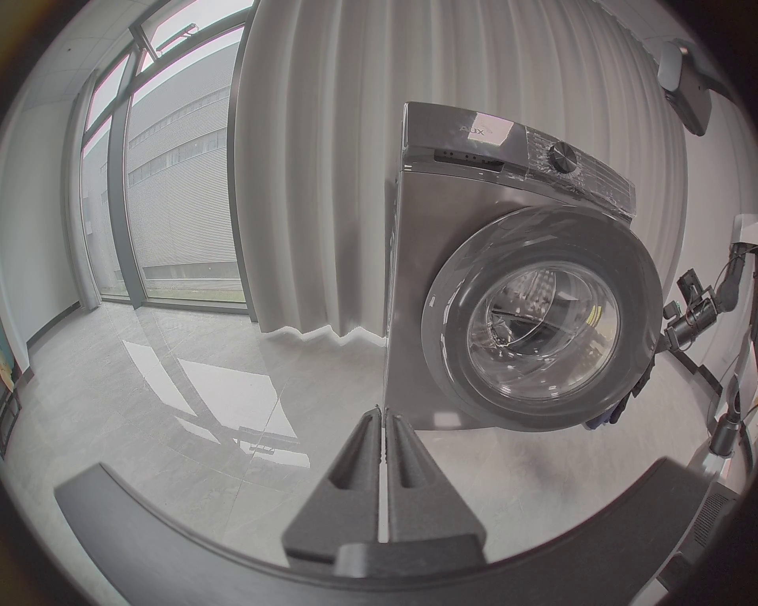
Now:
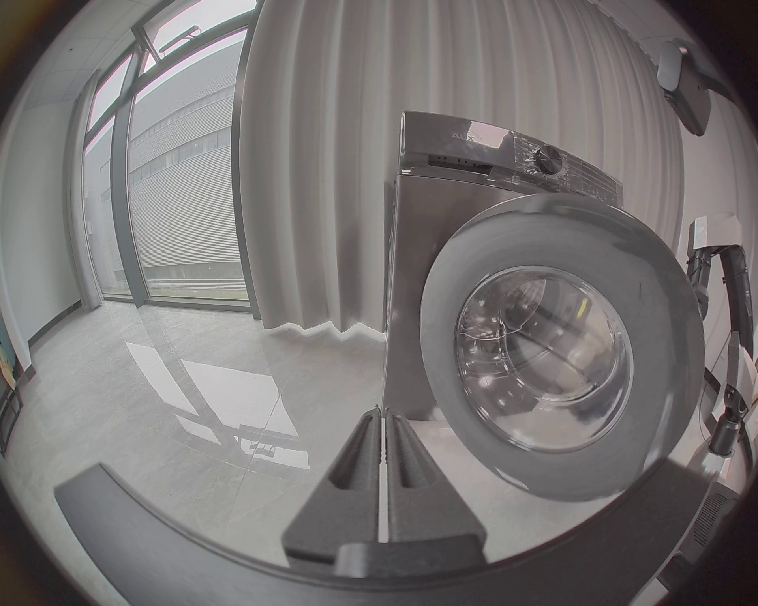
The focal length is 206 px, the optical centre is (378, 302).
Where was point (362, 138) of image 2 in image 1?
[362, 135]
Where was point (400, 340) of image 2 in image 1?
[402, 345]
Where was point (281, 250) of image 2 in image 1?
[278, 252]
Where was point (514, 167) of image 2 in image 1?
[527, 164]
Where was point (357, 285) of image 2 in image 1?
[357, 287]
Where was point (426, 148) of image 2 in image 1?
[432, 142]
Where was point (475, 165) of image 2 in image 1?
[485, 161]
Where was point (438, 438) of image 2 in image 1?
[441, 446]
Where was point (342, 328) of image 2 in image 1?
[341, 332]
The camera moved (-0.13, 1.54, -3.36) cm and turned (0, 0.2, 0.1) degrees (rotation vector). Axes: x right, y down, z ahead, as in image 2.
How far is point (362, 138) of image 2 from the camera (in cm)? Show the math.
Match in image 1: (362, 135)
Lens distortion: too large to triangulate
Depth by eye ~ 72.4 cm
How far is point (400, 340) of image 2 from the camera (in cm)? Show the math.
Match in image 1: (402, 345)
Lens distortion: small
Without the rotation = (402, 345) rotated by (0, -0.2, -0.1) degrees = (401, 345)
Parallax in y = 345 - 340 = 5 px, too small to triangulate
Depth by eye ~ 49.1 cm
